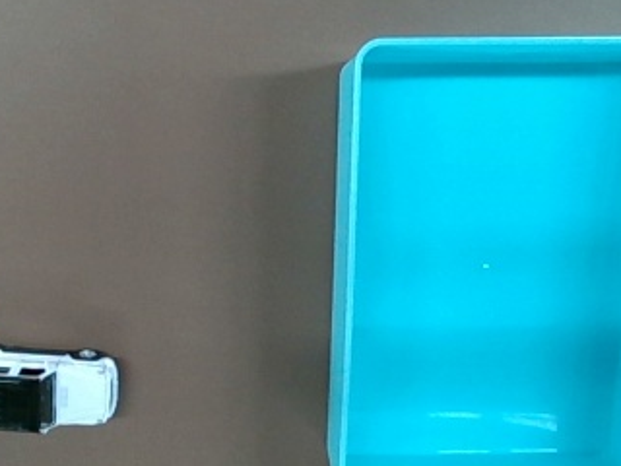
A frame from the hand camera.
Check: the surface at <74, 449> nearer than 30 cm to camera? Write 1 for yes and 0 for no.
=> 0
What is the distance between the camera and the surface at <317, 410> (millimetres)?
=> Close to 581 mm.
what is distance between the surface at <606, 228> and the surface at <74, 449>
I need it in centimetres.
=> Approximately 43.2 cm.
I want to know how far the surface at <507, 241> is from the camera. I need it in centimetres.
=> Approximately 57.5 cm.
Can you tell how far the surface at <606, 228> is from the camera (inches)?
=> Roughly 23.0 in.
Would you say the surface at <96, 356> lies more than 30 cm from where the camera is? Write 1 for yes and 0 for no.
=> 1
